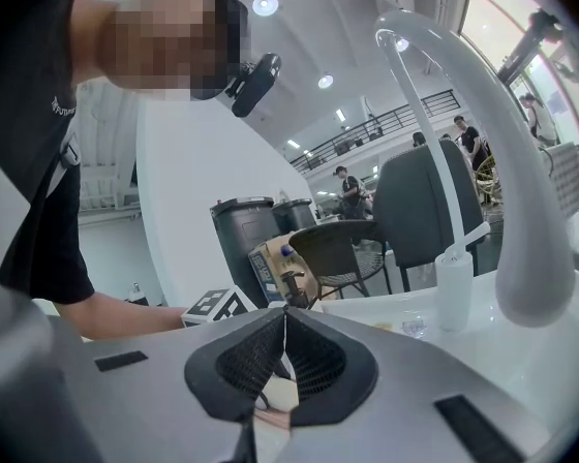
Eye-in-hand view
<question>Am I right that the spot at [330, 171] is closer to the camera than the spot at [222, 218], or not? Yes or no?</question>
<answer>no</answer>
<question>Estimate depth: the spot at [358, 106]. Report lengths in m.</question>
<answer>approximately 4.76 m</answer>
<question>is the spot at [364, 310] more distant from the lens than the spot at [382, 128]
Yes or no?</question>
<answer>no</answer>
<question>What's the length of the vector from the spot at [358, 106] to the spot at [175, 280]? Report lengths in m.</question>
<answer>approximately 7.17 m</answer>
